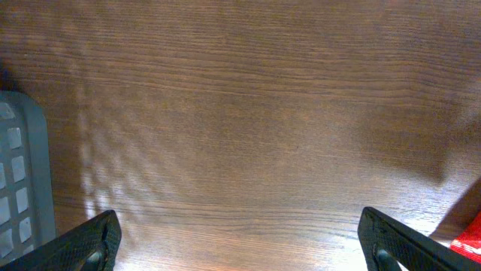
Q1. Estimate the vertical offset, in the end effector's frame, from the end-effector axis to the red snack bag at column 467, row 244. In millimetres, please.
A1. down: 156

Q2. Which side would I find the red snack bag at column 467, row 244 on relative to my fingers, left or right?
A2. right

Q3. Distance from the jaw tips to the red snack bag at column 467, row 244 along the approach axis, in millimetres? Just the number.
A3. 120

